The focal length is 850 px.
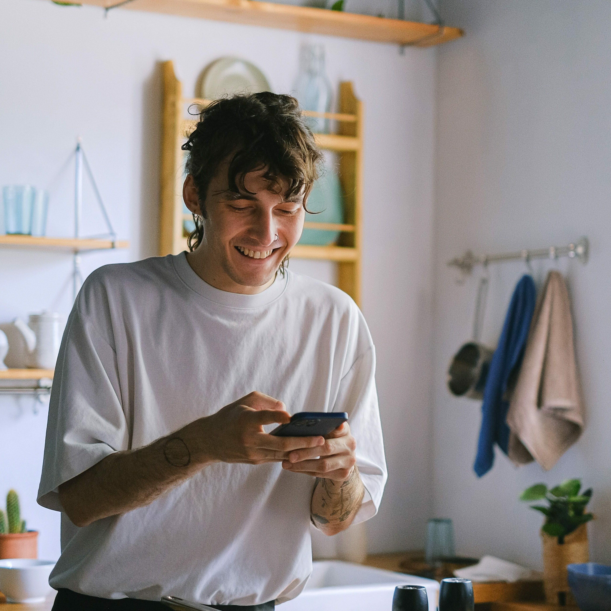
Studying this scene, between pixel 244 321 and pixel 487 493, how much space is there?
172cm

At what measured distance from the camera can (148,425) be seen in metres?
1.21

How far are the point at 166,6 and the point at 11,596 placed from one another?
5.71 ft

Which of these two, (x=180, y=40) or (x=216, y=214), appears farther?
(x=180, y=40)

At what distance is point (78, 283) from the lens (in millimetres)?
2566

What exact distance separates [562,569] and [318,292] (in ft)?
4.19

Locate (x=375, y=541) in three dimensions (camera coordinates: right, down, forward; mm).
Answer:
(242, 814, 2920)

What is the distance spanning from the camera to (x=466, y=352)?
2713 millimetres

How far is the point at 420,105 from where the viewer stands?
3066mm

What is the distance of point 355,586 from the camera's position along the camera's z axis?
7.61ft

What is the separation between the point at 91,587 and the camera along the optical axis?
1.15 meters

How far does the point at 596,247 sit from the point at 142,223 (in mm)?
1364

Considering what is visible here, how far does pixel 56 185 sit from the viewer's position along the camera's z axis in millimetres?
2557

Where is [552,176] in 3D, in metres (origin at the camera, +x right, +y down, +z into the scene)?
(0.74, -0.39, 2.54)

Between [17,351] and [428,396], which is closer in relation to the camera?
[17,351]

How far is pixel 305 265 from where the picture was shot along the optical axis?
9.50 ft

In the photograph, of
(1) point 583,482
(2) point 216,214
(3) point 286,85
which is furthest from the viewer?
(3) point 286,85

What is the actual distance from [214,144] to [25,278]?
1.46 metres

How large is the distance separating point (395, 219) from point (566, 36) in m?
0.84

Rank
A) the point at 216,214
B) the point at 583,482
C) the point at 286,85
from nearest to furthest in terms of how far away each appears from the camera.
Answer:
the point at 216,214 → the point at 583,482 → the point at 286,85

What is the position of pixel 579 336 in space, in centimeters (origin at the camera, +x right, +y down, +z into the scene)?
(78, 9, 242)

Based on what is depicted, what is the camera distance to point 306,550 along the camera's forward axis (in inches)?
50.9

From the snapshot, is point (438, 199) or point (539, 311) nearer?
point (539, 311)
